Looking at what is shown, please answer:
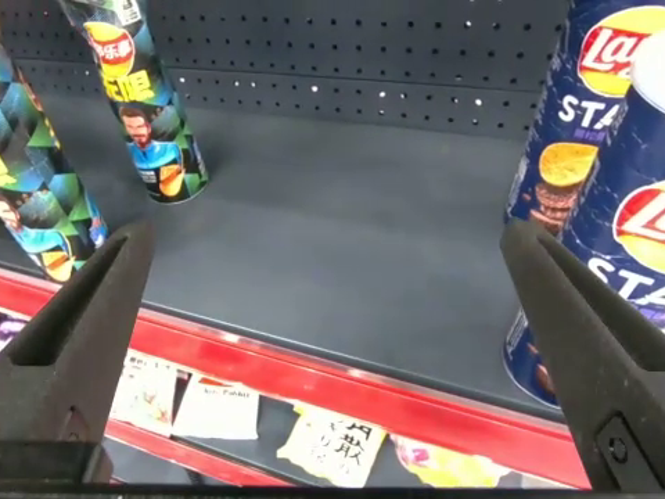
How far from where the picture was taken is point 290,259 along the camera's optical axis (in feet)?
1.25

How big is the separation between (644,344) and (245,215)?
0.36 meters

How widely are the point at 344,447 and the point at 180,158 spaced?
1.548 ft

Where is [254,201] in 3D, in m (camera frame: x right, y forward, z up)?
(-0.078, 0.435, 0.046)

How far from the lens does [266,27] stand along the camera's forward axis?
472 millimetres

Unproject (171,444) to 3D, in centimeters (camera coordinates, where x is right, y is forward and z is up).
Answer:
(-25.8, 69.5, -31.1)

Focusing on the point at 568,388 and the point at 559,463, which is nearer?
the point at 568,388

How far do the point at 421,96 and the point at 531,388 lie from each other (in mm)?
313

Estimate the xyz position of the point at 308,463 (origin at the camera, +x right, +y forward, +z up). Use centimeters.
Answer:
(-3.7, 64.8, -30.9)

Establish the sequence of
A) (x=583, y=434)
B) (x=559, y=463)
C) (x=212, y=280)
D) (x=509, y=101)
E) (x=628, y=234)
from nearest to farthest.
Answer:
(x=583, y=434) → (x=628, y=234) → (x=559, y=463) → (x=212, y=280) → (x=509, y=101)

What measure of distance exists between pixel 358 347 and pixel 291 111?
32.1 centimetres

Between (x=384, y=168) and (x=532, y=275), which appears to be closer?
(x=532, y=275)

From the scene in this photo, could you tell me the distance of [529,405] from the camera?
290mm

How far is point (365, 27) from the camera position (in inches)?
17.57

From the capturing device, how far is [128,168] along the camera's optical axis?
19.10 inches

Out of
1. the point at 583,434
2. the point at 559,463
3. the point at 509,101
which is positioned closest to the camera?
the point at 583,434

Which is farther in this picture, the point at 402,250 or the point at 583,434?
the point at 402,250

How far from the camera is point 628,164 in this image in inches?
6.78

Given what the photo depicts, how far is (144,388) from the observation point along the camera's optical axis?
2.365 ft

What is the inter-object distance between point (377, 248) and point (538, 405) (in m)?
0.16

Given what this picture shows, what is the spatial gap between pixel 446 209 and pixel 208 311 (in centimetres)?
22.6

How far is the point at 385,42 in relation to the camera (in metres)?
0.45

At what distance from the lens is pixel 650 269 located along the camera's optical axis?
19.1cm
